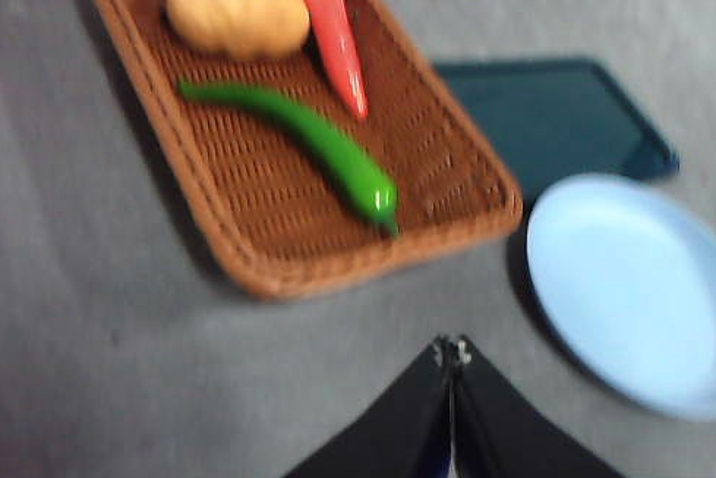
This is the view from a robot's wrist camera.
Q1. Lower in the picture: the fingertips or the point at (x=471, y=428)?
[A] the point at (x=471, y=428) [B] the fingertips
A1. A

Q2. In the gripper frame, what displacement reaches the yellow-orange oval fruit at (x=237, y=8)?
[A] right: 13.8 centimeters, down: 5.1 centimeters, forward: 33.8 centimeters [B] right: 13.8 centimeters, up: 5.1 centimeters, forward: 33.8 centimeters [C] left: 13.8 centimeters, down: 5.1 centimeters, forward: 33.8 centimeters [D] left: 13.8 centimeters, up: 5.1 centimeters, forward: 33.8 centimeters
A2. D

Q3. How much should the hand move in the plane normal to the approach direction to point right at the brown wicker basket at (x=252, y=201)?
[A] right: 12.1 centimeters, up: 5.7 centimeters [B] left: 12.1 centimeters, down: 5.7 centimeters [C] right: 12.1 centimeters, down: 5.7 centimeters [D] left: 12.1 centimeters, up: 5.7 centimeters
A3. B

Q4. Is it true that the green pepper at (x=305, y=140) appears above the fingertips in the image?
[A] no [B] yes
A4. B

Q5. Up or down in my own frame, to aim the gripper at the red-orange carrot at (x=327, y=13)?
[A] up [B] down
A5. A

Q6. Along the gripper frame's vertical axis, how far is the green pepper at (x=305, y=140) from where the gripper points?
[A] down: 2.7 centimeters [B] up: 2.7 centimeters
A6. A

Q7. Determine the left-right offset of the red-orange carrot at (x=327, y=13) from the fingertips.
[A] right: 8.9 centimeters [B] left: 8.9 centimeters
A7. B

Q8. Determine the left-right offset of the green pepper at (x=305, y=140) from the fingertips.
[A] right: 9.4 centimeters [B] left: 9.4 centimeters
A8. B

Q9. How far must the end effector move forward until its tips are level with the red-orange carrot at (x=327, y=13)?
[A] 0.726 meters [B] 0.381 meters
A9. B

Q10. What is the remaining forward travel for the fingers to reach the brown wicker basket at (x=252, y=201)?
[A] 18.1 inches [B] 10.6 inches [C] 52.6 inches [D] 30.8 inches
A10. B

